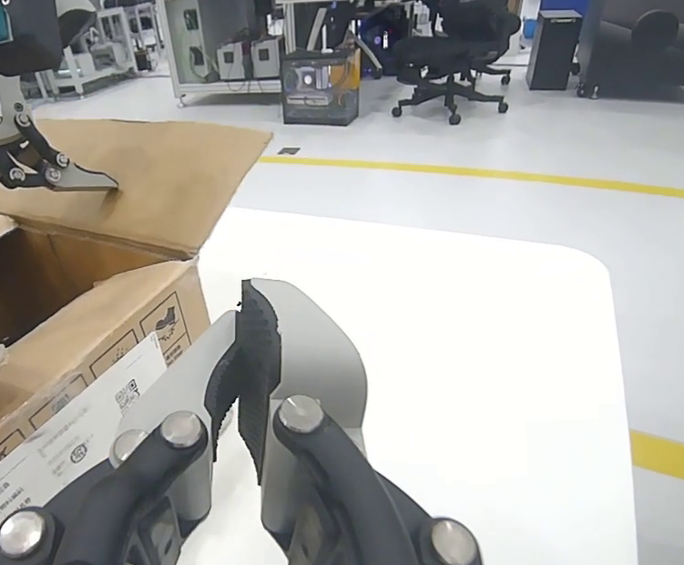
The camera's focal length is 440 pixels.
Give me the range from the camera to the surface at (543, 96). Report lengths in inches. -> Looks like 132.8 in.
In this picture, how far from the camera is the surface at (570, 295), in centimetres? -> That's 49.8 cm.
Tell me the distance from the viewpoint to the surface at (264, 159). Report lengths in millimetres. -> Somewhere near 2603 mm.
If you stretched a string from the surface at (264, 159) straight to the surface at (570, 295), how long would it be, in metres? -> My estimate is 2.336 m.
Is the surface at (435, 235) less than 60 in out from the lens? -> Yes
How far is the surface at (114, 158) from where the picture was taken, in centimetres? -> Close to 33.3 cm.
